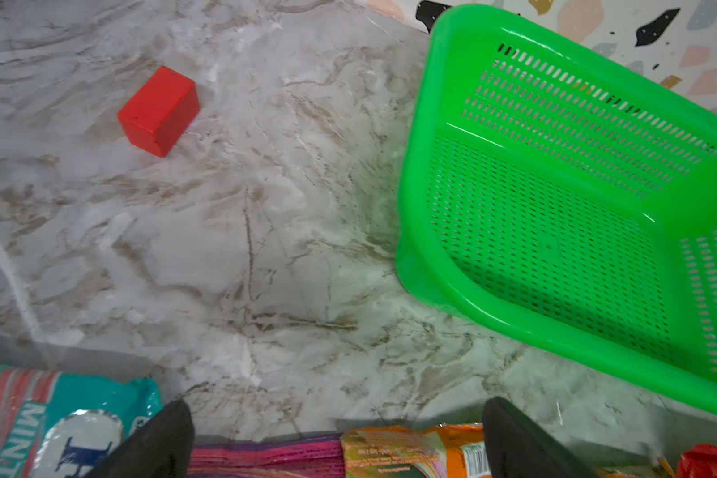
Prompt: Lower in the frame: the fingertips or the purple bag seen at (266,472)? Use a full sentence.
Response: In the frame, the purple bag seen at (266,472) appears lower than the fingertips.

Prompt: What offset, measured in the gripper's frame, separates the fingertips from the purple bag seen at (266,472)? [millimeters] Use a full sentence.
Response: Measured from the fingertips in the gripper frame, the purple bag seen at (266,472) lies 41mm left, 100mm down and 37mm forward.

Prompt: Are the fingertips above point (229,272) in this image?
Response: No.

